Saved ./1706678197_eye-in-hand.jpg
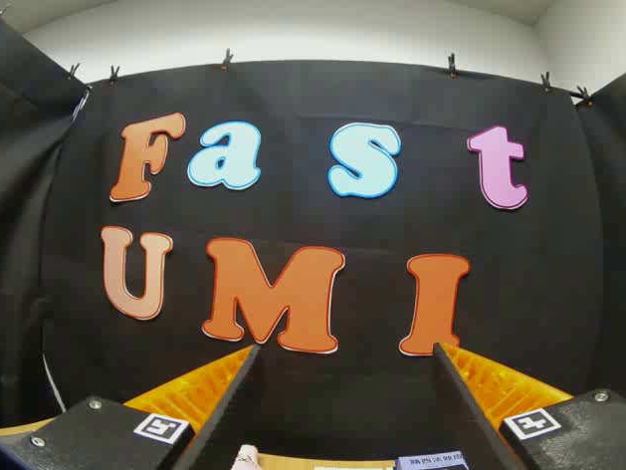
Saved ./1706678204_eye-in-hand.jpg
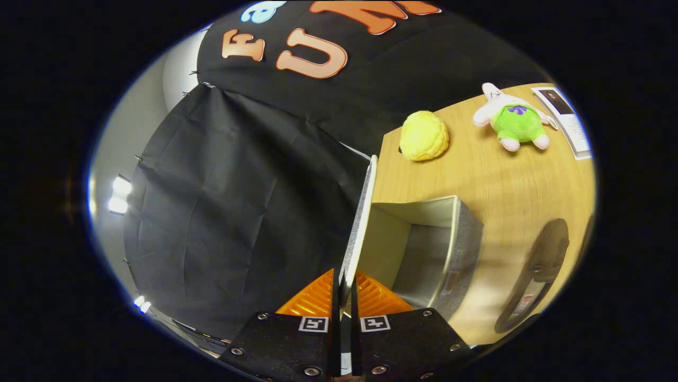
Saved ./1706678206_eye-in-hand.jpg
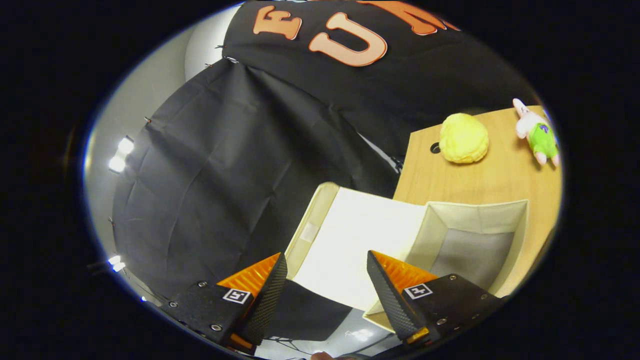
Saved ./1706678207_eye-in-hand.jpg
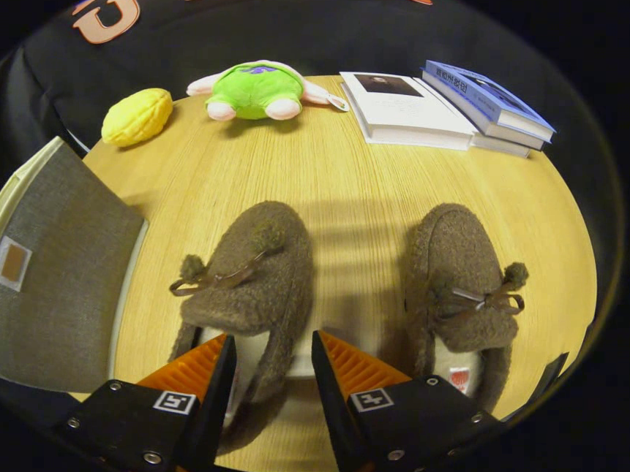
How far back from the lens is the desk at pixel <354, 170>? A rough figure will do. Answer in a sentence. I'd estimate 0.28 meters.
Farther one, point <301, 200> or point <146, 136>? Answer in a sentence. Point <146, 136> is the farther one.
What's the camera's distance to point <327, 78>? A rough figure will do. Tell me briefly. Maybe 0.47 meters.
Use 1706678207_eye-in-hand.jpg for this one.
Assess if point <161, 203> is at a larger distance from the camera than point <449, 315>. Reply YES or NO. YES.
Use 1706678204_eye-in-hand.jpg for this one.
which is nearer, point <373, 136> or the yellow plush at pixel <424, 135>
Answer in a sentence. The yellow plush at pixel <424, 135> is closer to the camera.
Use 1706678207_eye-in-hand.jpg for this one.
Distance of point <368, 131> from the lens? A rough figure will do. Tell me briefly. Depth: 0.30 meters.
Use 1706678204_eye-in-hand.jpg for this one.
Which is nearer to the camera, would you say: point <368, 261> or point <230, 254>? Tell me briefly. point <368, 261>
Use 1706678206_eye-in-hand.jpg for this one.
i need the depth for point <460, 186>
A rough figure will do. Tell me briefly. About 0.35 meters from the camera.
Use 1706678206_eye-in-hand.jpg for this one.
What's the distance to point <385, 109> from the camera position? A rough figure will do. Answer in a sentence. I'd estimate 0.72 meters.
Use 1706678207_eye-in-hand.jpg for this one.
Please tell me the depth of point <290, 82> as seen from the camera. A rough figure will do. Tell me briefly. Close to 0.28 meters.
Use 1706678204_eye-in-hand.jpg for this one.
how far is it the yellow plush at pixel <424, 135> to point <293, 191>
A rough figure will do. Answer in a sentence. I get 0.72 meters.
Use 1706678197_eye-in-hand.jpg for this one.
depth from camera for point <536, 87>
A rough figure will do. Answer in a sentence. Point <536, 87> sits about 0.96 meters away.
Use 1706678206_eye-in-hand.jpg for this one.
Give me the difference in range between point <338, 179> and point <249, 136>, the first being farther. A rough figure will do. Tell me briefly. About 0.19 meters further away.
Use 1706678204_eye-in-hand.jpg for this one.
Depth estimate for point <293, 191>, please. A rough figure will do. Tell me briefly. 0.91 meters, roughly.
